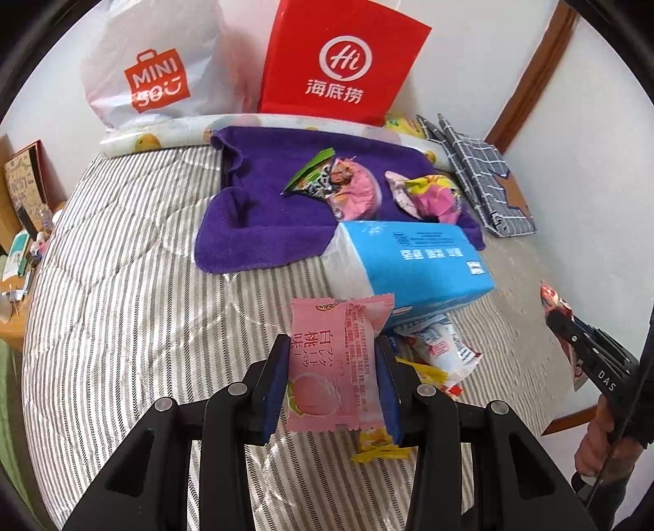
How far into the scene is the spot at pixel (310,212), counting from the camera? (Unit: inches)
10.7 in
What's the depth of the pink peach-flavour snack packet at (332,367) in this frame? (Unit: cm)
10.1 cm
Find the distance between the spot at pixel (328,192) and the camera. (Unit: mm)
261 mm
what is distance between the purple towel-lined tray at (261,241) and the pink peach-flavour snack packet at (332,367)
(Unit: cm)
13.3 cm
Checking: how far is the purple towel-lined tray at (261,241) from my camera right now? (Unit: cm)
20.0 cm
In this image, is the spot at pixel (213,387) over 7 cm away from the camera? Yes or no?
yes
